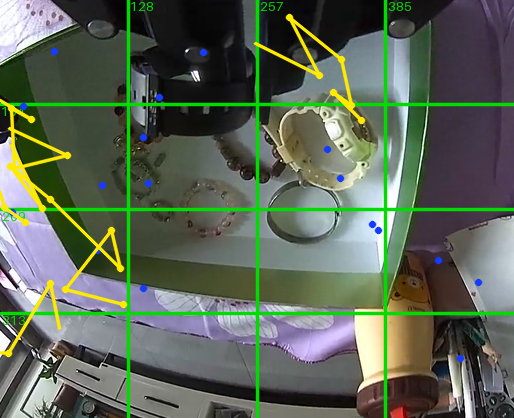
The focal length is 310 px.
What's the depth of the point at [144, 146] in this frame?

24.5 cm

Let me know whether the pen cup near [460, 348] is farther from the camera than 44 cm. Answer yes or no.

No

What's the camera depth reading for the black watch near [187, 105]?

8.8 cm

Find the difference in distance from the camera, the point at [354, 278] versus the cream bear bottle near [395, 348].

3.5 cm

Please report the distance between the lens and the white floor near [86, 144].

25.7 cm

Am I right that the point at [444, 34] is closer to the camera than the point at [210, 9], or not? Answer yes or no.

No

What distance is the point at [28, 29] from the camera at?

19.6 cm

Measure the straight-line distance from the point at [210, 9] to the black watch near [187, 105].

3.1 cm

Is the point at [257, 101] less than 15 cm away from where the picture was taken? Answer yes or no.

Yes

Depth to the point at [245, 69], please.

9.3 cm

